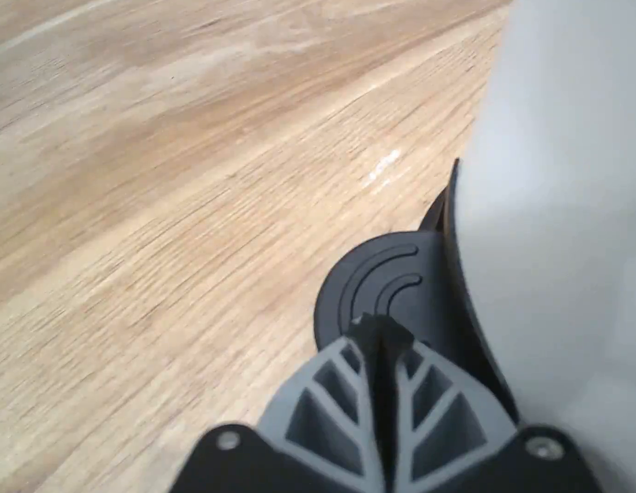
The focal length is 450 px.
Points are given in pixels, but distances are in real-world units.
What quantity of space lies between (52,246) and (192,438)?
88 mm

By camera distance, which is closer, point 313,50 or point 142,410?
point 142,410

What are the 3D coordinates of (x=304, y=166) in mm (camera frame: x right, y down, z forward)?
(-6, -32, 182)

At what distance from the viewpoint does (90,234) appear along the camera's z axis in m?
0.166

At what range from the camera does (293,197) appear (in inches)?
6.80

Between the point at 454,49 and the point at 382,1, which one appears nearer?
the point at 454,49

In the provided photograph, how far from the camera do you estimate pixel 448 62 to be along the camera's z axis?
22.0 centimetres

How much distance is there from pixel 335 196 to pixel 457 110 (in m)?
0.077

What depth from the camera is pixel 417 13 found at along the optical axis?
24.7cm

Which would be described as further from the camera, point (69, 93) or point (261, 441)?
point (69, 93)

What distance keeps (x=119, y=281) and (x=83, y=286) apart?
1.2 centimetres

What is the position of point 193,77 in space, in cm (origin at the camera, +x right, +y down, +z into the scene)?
(-6.1, -8.0, 21.5)

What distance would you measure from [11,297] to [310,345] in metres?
0.104

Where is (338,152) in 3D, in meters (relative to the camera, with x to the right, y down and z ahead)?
(0.008, -0.039, 0.186)

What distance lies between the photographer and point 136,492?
11.9 cm

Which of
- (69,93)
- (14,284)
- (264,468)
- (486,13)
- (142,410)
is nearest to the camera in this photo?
(264,468)

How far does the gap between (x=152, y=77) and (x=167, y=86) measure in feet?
0.039

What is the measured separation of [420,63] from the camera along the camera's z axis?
220mm

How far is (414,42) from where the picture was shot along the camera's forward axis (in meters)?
0.231

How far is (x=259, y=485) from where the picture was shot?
0.067 m

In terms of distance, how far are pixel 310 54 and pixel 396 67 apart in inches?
1.74

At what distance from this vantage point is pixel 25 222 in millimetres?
170

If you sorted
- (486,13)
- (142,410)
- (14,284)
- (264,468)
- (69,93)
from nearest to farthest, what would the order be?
(264,468) < (142,410) < (14,284) < (69,93) < (486,13)
